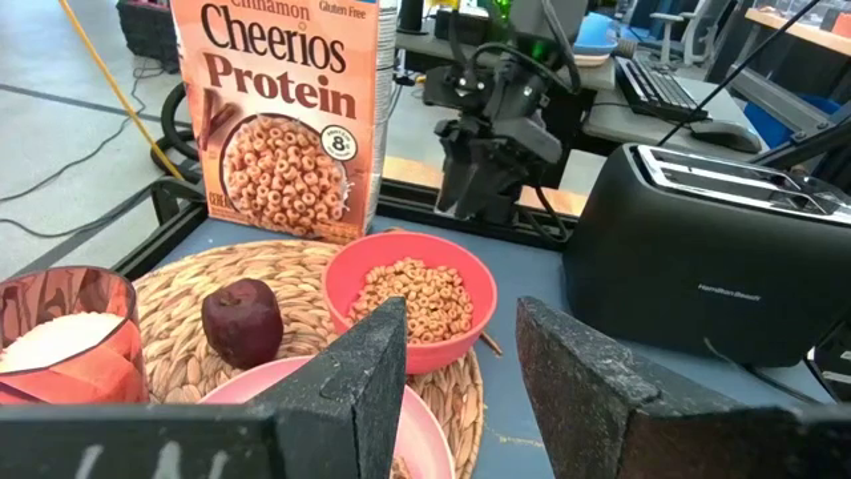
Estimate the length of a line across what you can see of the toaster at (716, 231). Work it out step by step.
Physical size ≈ 20.1 cm
Endpoints: (692, 353), (731, 161)
Size in pixels = √((731 - 692)² + (353 - 161)²) = 196 px
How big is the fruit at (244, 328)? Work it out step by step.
Physical size ≈ 6.8 cm
Endpoints: (230, 284), (256, 365)
Size in pixels = √((256 - 230)² + (365 - 284)²) = 85 px
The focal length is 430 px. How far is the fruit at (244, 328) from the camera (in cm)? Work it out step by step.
Distance from the camera = focal length × physical size / size in pixels = 430 × 6.8 / 85 = 34.4 cm
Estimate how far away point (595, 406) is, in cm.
6.7
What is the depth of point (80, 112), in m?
2.554
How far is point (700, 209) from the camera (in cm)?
36.3
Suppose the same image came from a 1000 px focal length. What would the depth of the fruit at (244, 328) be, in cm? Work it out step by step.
Distance from the camera = focal length × physical size / size in pixels = 1000 × 6.8 / 85 = 80.0 cm
